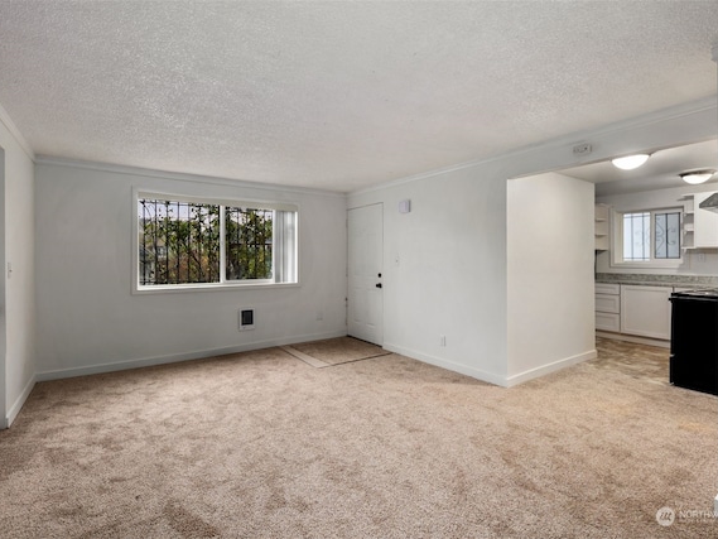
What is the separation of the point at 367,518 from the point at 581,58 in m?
2.56

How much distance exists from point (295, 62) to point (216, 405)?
2.71 m

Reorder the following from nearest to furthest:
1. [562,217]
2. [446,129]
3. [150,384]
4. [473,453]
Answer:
[473,453]
[446,129]
[150,384]
[562,217]

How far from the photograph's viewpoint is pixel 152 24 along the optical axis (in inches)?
66.6

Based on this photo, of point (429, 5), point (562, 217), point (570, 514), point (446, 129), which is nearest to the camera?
point (429, 5)

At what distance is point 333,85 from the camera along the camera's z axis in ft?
7.58

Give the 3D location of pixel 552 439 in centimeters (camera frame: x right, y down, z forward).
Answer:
(133, 118, 276)

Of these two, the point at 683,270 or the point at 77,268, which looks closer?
the point at 77,268

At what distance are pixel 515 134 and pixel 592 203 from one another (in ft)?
7.93

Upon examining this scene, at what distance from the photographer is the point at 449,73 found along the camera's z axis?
2195 mm

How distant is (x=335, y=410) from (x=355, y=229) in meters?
3.23

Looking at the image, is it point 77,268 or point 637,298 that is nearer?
point 77,268

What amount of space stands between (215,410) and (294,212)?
317 cm

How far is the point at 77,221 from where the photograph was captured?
4.02m

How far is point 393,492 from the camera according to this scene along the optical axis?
2105mm

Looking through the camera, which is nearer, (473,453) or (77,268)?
(473,453)

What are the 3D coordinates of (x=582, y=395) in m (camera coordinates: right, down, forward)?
(2.03, 1.15, 3.63)

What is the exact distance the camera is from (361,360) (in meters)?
4.75

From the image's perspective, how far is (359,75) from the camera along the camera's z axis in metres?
2.19

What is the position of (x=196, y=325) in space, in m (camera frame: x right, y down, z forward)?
(-2.02, 0.69, 4.78)

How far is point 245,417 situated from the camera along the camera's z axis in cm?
306

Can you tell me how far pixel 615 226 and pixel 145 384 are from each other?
6912 mm

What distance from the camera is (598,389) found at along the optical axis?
3.81 meters
